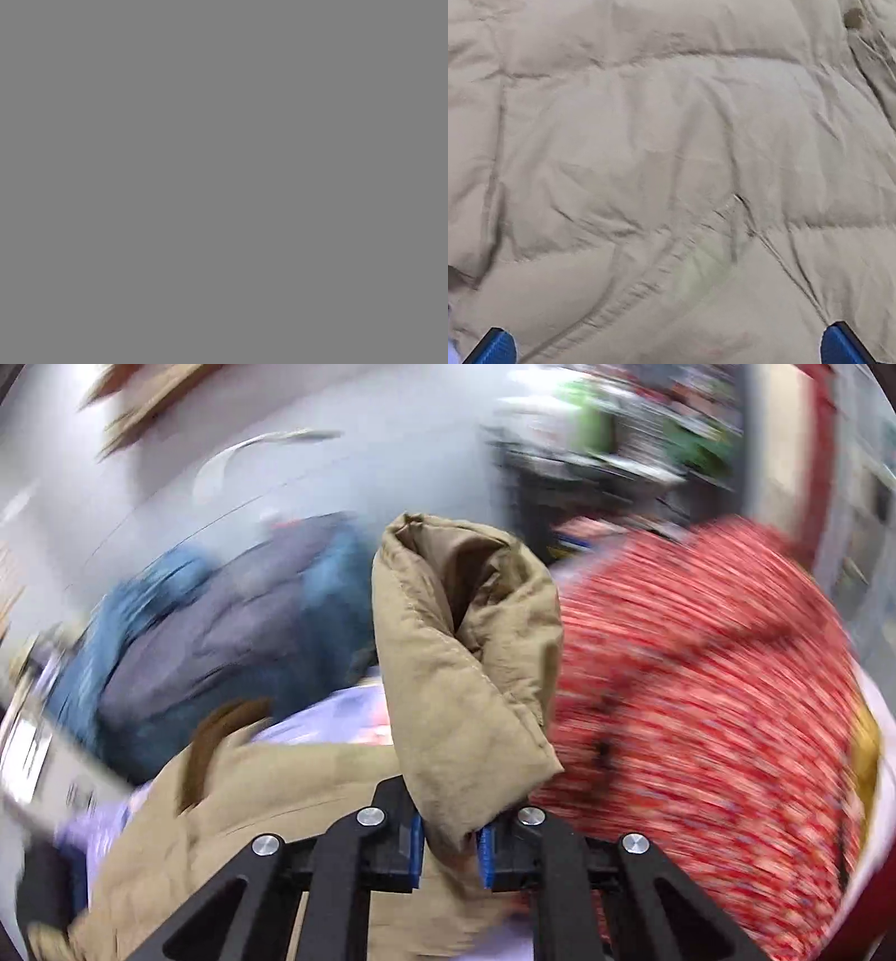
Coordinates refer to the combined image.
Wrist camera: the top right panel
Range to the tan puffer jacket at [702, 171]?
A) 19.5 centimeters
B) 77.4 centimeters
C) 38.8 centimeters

A

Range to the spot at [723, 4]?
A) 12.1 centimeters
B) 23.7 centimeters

B

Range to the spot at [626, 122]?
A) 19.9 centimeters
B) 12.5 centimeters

A

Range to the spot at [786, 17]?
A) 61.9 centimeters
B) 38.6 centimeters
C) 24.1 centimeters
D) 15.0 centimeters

C

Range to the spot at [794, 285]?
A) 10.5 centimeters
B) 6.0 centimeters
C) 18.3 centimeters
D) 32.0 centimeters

C

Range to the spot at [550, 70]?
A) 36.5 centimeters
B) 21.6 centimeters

B

